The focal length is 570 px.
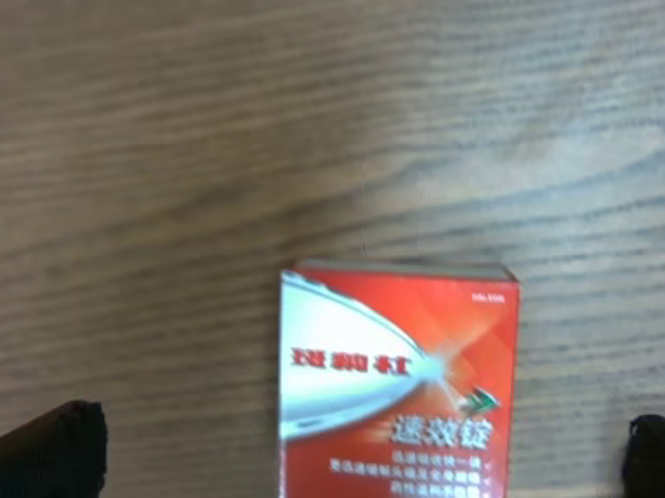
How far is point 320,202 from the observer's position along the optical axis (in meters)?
0.200

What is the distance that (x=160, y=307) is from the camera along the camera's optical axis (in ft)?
0.695

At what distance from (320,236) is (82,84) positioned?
10.3cm

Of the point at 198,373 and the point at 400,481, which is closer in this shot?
the point at 400,481

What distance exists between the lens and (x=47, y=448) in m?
0.082

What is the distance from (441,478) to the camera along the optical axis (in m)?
0.173

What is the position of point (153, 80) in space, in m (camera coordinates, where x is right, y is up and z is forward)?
(-0.064, 0.060, 0.203)

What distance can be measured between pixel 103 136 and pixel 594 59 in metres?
0.174

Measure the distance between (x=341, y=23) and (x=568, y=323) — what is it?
0.130m

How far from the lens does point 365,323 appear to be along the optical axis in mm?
172

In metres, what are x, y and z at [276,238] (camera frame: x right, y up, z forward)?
(-0.020, 0.004, 0.203)

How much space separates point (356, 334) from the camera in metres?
0.172

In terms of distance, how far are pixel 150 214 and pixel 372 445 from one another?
0.369ft

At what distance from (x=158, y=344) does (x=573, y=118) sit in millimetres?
168

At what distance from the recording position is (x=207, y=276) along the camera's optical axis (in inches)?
8.19

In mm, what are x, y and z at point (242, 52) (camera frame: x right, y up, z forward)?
(-31, 69, 198)

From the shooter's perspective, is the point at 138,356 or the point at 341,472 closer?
the point at 341,472

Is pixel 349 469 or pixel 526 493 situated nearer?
pixel 349 469

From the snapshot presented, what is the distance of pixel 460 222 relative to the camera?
194 millimetres

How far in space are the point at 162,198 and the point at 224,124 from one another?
0.117ft

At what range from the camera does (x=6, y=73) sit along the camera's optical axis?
8.29 inches
